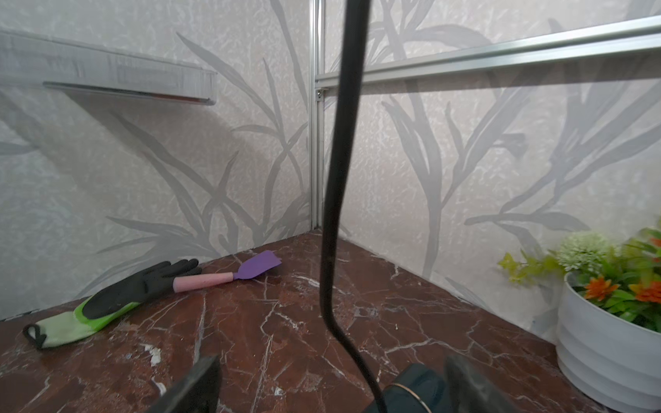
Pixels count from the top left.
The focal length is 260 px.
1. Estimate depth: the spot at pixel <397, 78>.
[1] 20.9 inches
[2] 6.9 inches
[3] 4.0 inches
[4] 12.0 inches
1
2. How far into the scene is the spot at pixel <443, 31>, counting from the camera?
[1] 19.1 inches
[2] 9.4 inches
1
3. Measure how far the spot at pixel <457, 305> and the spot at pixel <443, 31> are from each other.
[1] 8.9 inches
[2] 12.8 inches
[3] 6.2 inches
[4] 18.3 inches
4
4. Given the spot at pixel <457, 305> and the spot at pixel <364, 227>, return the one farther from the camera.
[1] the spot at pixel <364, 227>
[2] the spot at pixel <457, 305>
1
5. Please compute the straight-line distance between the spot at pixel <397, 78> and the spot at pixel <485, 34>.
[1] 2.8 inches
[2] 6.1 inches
2
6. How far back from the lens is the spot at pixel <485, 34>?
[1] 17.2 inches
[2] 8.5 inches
1
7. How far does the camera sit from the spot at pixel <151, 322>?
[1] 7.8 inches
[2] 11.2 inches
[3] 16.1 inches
3
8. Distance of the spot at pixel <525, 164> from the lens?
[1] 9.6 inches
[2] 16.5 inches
2
